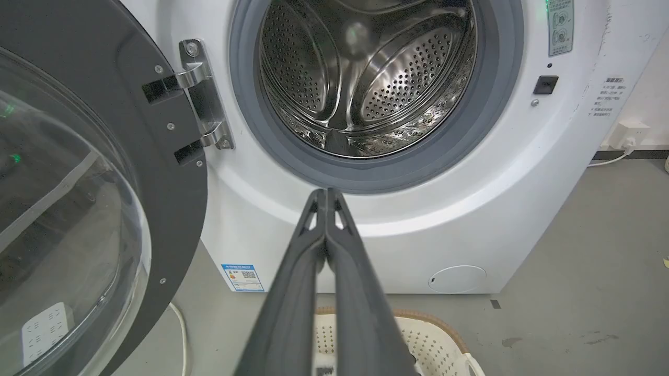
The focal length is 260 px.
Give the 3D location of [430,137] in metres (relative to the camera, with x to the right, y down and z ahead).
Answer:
(0.160, -0.071, 0.406)

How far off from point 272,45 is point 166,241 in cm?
30.0

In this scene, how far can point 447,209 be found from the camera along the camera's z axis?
0.413 m

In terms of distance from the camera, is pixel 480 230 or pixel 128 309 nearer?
pixel 128 309

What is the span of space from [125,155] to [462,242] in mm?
490

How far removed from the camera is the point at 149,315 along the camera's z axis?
0.309m

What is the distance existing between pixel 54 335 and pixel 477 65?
22.44 inches

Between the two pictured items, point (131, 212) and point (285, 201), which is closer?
point (131, 212)

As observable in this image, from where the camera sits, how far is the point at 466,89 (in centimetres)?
34.6

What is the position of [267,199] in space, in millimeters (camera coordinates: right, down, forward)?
(-105, 30, 422)

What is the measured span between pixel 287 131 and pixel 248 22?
0.173 m

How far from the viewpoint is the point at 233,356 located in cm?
51.4

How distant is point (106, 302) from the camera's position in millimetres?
256

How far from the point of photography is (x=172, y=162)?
281mm

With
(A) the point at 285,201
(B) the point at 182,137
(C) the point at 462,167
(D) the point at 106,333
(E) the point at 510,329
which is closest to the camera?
(D) the point at 106,333

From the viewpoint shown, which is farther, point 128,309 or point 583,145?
point 583,145

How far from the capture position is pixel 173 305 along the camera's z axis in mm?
605

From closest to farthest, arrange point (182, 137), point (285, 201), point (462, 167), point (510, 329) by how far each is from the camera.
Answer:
point (182, 137)
point (462, 167)
point (285, 201)
point (510, 329)

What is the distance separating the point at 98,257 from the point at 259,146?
0.731 feet

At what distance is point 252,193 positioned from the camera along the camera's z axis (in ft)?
1.343

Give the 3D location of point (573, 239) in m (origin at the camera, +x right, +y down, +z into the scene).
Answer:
(0.673, 0.163, 0.671)

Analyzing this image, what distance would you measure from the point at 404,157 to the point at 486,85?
0.512ft

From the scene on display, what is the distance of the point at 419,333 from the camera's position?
418 millimetres
